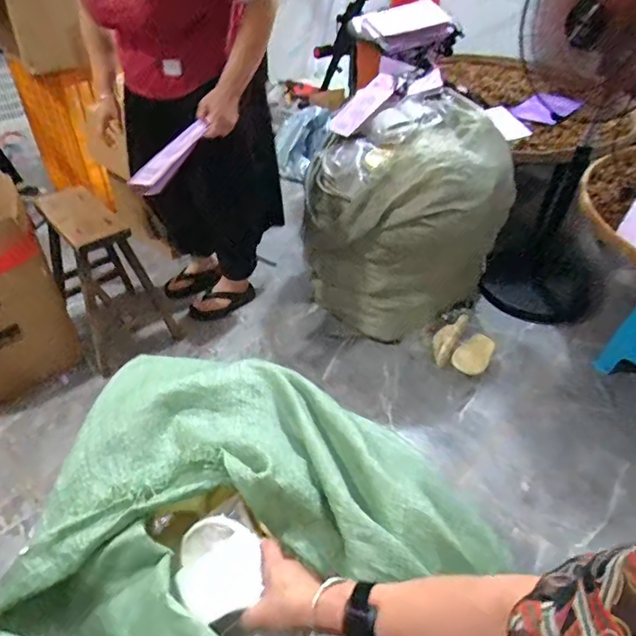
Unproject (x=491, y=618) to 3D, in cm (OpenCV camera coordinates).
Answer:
(14.9, 25.7, 41.7)

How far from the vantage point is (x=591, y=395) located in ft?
5.257

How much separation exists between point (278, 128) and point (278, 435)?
7.585 feet

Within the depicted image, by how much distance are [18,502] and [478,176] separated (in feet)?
4.798

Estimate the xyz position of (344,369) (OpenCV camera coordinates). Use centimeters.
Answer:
(8.4, 16.4, 155.7)

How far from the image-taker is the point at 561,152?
1.714 metres

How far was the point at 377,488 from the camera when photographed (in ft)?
2.367

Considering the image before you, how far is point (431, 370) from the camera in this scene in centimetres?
156.7

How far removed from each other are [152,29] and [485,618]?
1.286 metres

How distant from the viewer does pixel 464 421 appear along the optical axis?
147.7 centimetres

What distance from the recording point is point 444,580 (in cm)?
46.4

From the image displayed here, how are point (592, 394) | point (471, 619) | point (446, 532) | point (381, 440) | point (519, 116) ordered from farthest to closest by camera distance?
point (519, 116) → point (592, 394) → point (381, 440) → point (446, 532) → point (471, 619)

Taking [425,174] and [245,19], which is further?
[425,174]

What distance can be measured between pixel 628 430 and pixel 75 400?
170.1 centimetres

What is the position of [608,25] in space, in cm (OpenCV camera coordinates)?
(79.9, -80.5, 134.0)

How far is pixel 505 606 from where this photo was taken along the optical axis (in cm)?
41.4

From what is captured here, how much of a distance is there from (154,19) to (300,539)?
114.5 cm

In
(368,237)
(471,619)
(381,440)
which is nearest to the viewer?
(471,619)

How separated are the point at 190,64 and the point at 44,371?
0.958 metres

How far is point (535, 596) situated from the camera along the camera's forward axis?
33.4 centimetres

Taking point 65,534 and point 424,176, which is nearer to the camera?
point 65,534

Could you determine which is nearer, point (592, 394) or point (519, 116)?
point (592, 394)

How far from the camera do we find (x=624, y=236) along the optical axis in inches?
53.65
